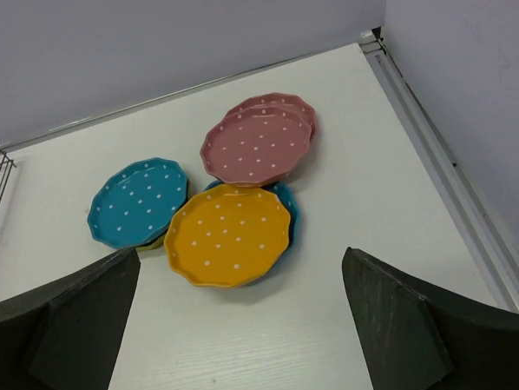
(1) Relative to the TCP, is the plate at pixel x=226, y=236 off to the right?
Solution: No
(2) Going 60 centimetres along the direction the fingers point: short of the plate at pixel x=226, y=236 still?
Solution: No
